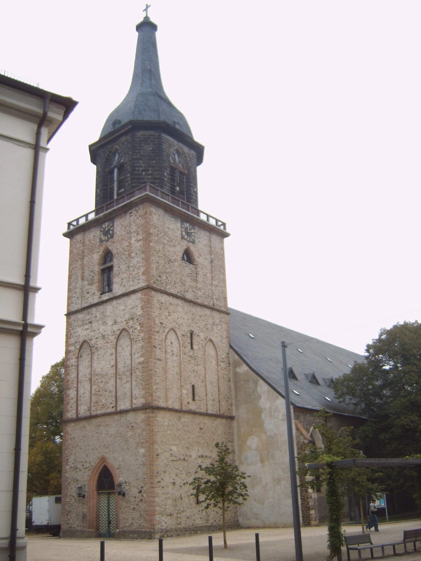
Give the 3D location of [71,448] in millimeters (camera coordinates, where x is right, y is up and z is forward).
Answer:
(-6176, -7485, 25938)

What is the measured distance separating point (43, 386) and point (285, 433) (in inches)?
837

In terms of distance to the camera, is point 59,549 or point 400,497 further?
point 400,497

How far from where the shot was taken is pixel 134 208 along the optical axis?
2697 cm

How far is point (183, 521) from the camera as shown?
2306 cm

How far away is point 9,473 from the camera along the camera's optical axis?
10852 millimetres

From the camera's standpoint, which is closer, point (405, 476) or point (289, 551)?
point (289, 551)

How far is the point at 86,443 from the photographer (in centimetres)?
2538

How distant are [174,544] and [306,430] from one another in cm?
1015

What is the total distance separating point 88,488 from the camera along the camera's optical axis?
24469 millimetres

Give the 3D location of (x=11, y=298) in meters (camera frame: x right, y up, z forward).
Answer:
(-4.02, -0.37, 11.77)

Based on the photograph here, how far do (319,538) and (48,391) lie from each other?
26.2 meters

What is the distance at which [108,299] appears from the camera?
2652cm

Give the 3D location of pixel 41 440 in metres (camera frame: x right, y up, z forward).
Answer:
(-11.17, -10.55, 38.47)

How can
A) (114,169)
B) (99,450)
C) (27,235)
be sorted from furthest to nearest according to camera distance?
(114,169) > (99,450) > (27,235)

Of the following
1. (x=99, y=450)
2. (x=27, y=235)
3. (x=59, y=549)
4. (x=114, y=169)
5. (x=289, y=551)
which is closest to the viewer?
(x=27, y=235)

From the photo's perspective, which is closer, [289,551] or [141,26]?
[289,551]

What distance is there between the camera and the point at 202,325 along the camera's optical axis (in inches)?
1086

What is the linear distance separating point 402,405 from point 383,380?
2.41 meters

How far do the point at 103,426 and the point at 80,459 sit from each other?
2.06 meters

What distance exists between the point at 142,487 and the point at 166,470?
1167 mm

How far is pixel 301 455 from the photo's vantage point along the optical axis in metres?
16.7

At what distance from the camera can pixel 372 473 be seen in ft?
87.1
